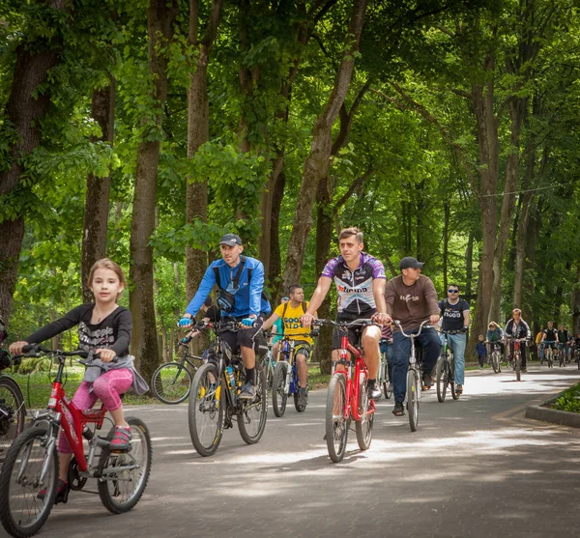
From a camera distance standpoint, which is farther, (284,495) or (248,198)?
(248,198)

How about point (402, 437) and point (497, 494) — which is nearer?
point (497, 494)

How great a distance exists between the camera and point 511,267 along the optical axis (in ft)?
169

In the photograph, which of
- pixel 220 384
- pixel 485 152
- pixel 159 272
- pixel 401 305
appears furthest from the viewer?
pixel 159 272

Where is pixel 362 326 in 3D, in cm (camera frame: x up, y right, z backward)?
(-57, 71, -1050)

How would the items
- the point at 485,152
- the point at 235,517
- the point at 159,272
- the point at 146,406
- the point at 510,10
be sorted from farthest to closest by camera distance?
the point at 159,272 > the point at 485,152 > the point at 510,10 > the point at 146,406 > the point at 235,517

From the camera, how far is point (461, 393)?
19.2 meters

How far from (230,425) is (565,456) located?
3202 mm

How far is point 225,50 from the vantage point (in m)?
24.1

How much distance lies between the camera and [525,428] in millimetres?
12680

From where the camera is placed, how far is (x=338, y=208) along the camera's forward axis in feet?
113

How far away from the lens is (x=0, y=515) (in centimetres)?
584

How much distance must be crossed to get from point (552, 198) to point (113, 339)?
3762 centimetres

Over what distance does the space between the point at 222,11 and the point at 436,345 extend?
529 inches

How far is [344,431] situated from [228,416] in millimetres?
1387

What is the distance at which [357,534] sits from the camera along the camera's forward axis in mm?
6246

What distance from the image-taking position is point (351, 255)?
10.4m

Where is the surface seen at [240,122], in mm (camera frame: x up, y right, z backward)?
(3310, -1121, -24203)

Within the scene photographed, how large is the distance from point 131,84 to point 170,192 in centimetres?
767

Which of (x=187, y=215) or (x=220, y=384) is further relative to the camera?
(x=187, y=215)

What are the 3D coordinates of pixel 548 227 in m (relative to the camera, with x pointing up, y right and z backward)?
(1.92, 11.93, -49.59)

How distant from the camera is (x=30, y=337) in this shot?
21.7 feet

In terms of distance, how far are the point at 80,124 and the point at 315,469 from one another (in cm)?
818
